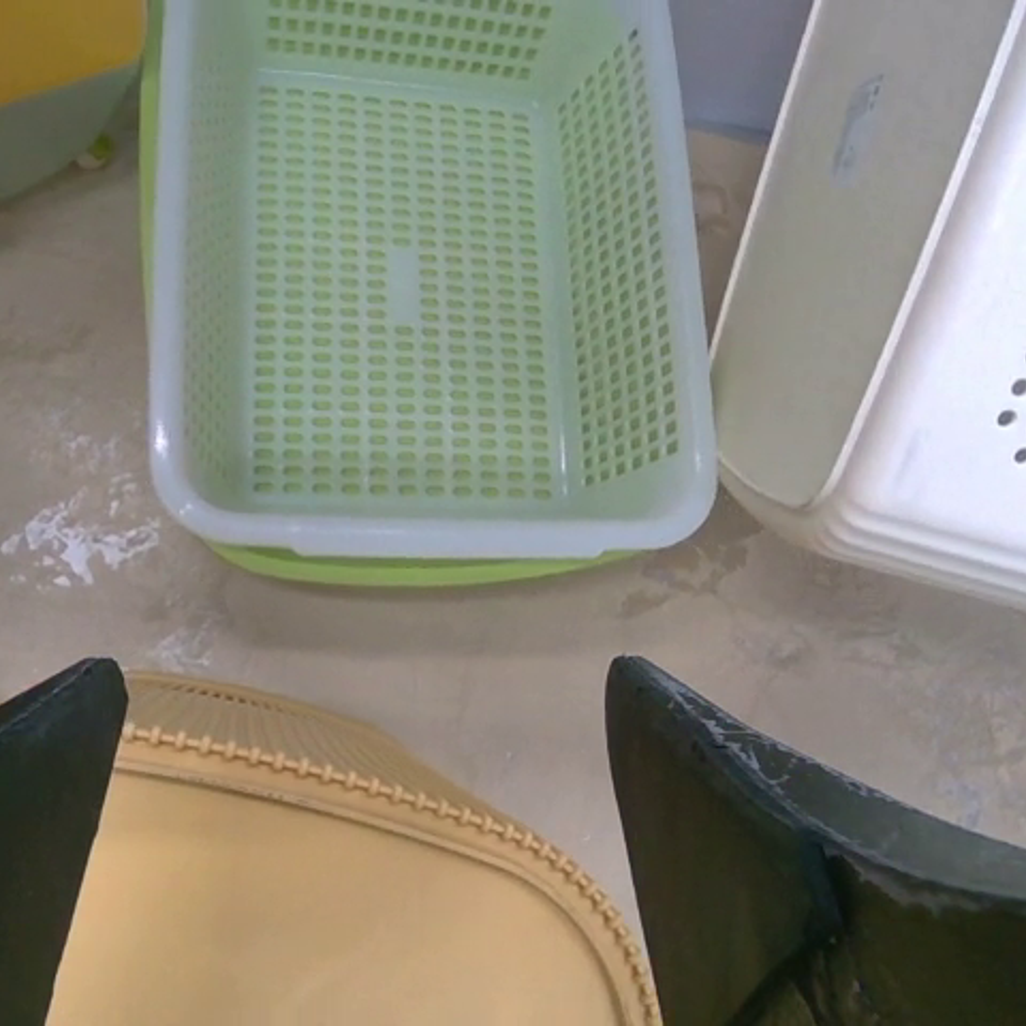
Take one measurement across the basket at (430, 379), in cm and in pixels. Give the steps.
Real size ≈ 26.5 cm
Edge pixels: (157, 280), (697, 280)
Apparent size = 697 - 157 = 540 px
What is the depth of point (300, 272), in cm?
53.9
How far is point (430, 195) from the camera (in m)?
0.567
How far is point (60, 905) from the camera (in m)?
0.116
